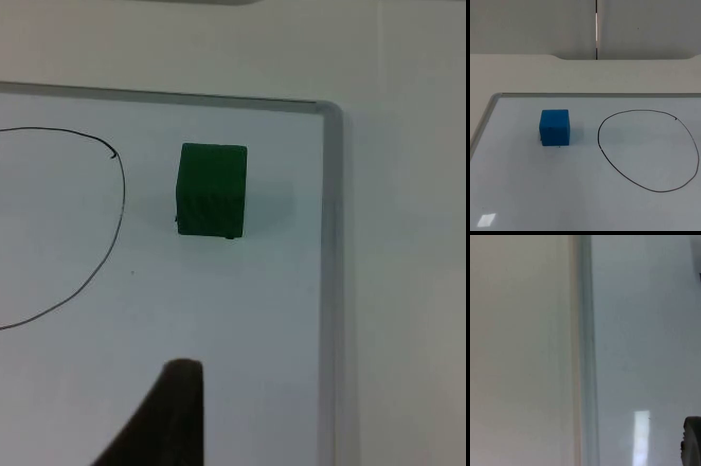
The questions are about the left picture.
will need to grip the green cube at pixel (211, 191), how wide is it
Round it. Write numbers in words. Five centimetres.
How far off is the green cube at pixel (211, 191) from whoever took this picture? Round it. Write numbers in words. Forty-five centimetres.
